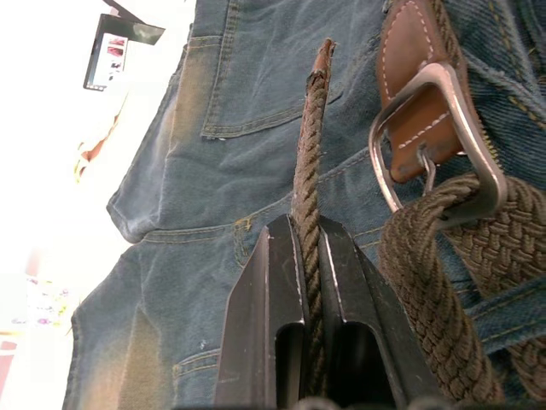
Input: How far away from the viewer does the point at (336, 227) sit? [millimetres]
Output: 79 millimetres.
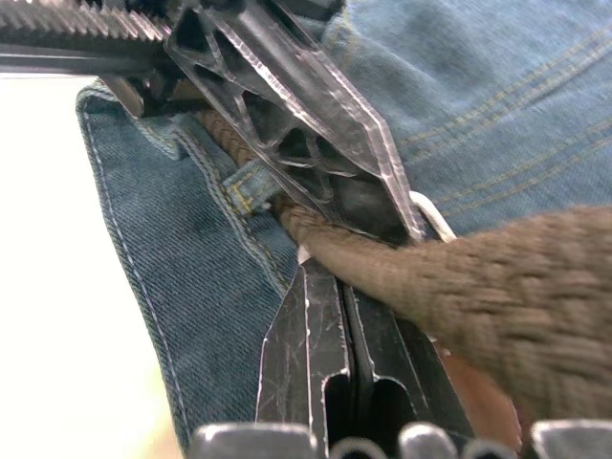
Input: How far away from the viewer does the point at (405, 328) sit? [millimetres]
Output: 65 millimetres.
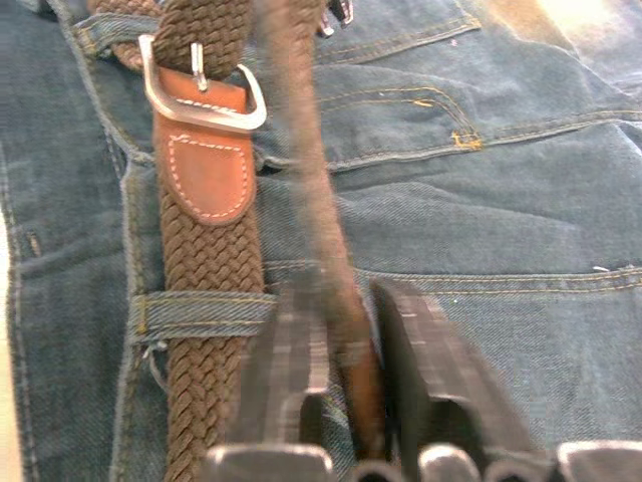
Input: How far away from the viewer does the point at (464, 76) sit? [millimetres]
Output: 233 millimetres.
